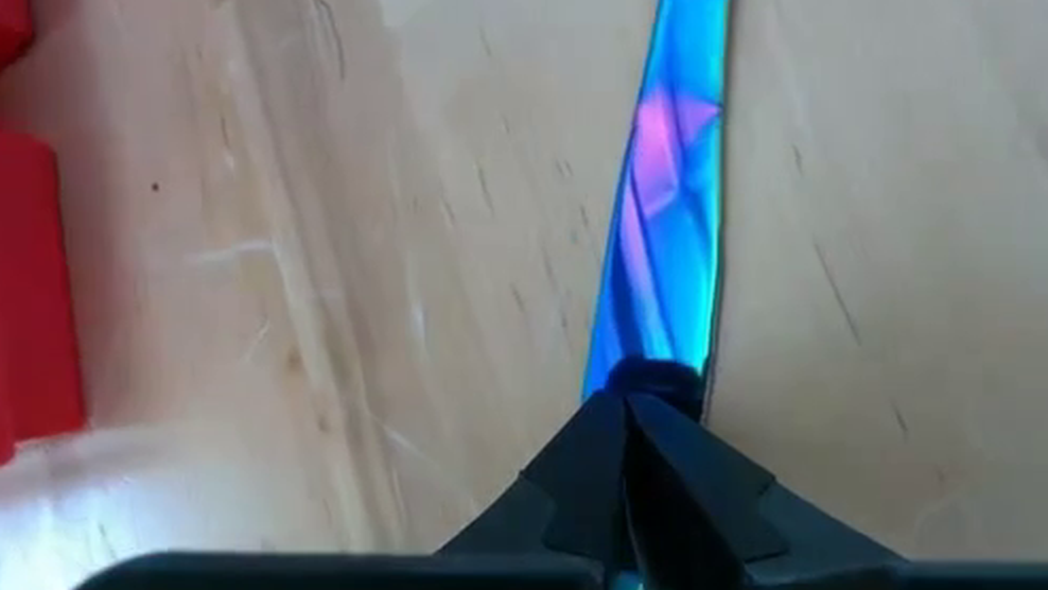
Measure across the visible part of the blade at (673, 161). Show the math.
Real size ≈ 1.4 cm
Edge pixels: (626, 154), (720, 168)
Size in pixels = √((720 − 626)² + (168 − 154)²) = 95 px
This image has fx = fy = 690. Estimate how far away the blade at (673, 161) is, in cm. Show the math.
Depth = focal length × real size ÷ size in pixels = 690 × 1.4 ÷ 95 = 10.2 cm
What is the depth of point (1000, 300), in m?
0.09
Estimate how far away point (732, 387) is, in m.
0.10
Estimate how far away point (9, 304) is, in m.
0.16
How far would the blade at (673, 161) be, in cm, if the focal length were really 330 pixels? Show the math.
Depth = focal length × real size ÷ size in pixels = 330 × 1.4 ÷ 95 = 4.9 cm
